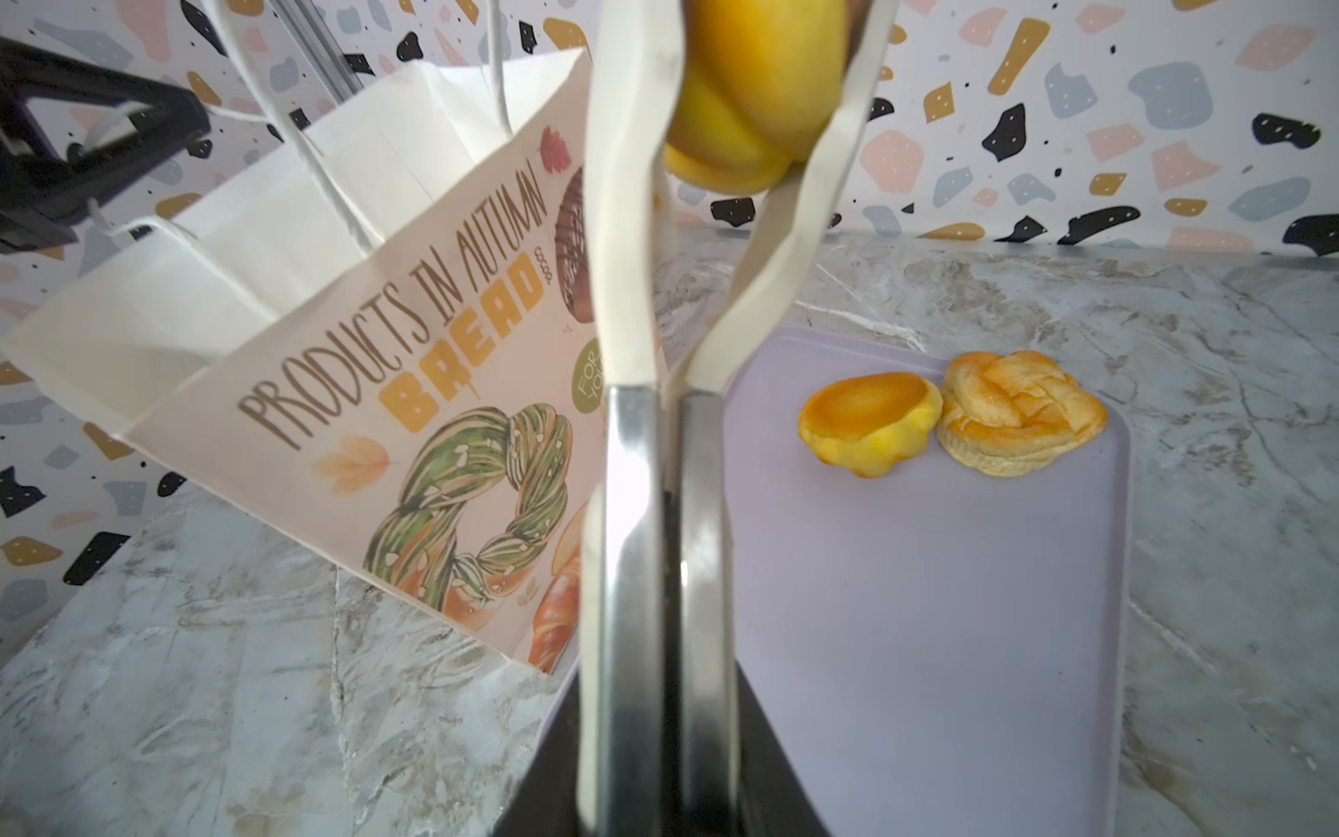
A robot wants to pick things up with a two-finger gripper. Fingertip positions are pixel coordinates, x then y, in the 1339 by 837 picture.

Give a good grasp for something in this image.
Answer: [[821, 381], [941, 441]]

